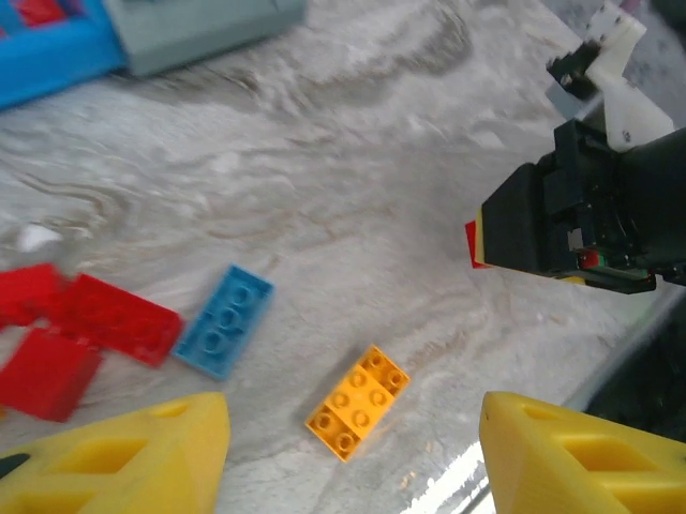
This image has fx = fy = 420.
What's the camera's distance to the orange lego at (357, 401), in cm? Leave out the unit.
25
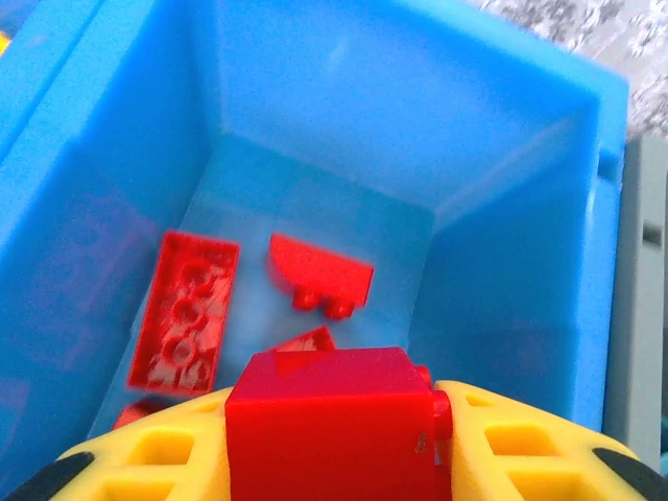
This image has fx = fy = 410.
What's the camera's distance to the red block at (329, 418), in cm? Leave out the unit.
7
